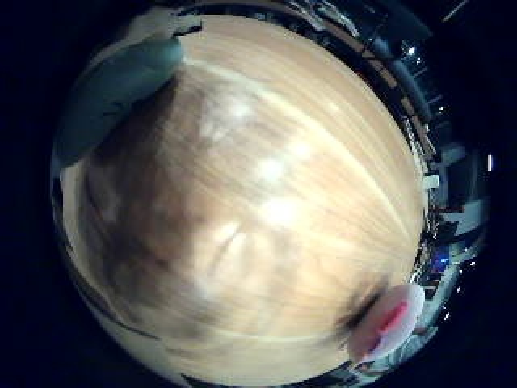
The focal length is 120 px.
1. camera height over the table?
6.4 centimeters
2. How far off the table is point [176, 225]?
0.0 centimeters
